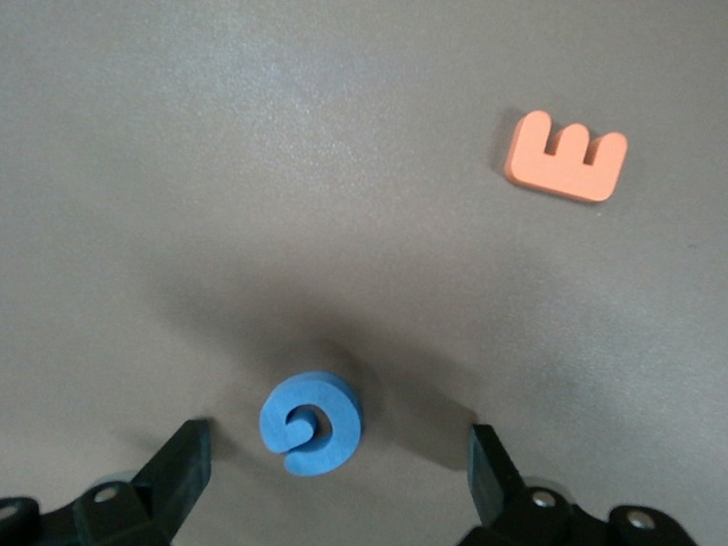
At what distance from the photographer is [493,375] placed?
14.5cm

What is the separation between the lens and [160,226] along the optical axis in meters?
0.138

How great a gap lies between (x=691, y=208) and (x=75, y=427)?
8.39 inches

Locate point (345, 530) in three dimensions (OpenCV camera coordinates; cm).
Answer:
(-0.8, 8.8, 15.3)

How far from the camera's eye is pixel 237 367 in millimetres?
145

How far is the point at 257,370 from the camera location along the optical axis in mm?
145

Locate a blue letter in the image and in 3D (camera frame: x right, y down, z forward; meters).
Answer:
(309, 422), at (-0.018, 0.046, 0.141)

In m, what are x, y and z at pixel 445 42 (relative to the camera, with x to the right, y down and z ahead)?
(0.023, -0.071, 0.131)

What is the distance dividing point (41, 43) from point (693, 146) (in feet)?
0.658

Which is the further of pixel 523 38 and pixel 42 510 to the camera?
pixel 42 510

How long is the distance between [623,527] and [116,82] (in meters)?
0.177

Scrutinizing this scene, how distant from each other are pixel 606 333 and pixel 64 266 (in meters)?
0.177

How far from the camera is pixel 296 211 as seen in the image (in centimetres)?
13.8

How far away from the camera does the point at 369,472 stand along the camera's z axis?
15.0 cm

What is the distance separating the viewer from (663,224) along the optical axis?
5.46 inches

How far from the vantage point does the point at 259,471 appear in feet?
0.491
